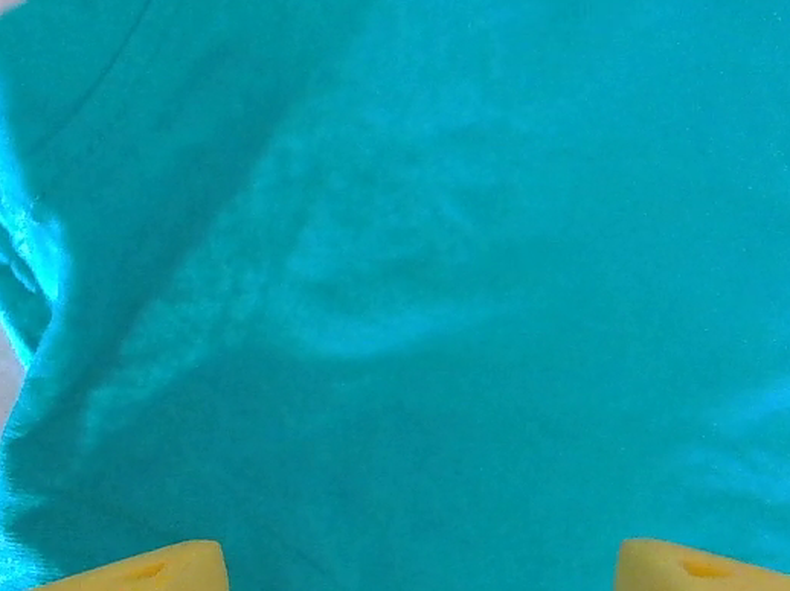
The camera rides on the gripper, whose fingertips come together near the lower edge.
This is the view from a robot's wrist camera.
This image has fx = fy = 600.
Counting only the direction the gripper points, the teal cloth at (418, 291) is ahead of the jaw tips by 7.2 cm.
